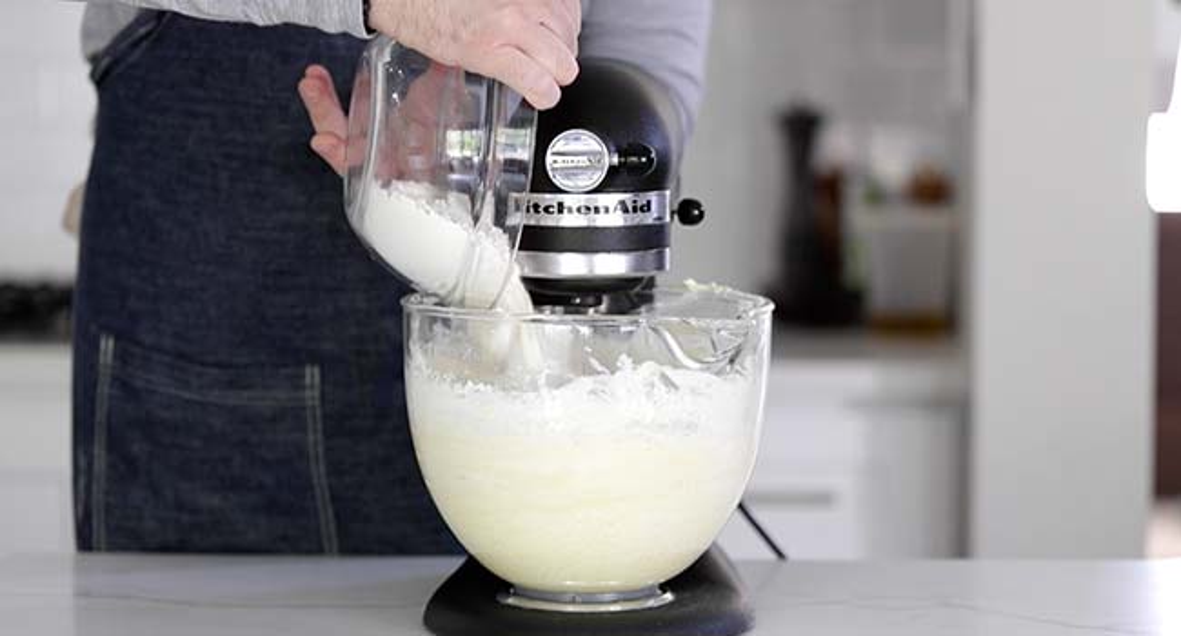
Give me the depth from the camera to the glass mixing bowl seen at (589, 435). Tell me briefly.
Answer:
1.65 m.
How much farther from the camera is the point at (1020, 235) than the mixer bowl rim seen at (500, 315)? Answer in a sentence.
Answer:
The gap is 1.56 m.
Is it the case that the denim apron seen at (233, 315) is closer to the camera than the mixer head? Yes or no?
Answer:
No
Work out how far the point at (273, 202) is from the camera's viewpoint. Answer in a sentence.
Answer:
Its depth is about 2.19 m.
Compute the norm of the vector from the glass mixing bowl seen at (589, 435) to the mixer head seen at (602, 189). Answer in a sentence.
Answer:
I'd say 0.16 m.
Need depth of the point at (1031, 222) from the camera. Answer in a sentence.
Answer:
It's roughly 3.20 m from the lens.
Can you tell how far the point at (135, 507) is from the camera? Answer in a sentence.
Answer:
That's 2.22 m.
